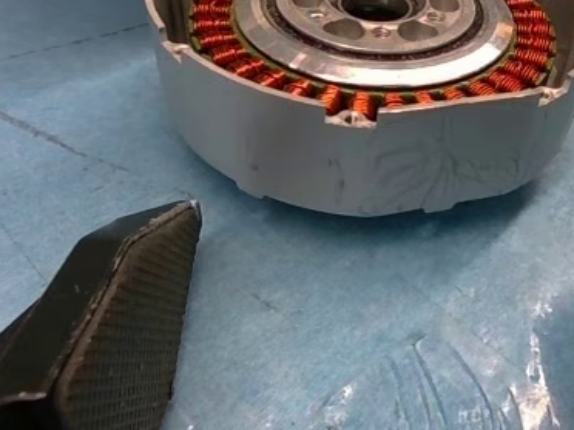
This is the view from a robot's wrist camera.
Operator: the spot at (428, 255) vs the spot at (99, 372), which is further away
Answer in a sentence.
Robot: The spot at (428, 255) is the farther one.
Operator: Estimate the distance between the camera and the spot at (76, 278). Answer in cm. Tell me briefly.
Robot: Roughly 7.8 cm from the viewpoint.
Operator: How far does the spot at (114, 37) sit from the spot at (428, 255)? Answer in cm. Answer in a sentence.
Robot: My estimate is 10.5 cm.
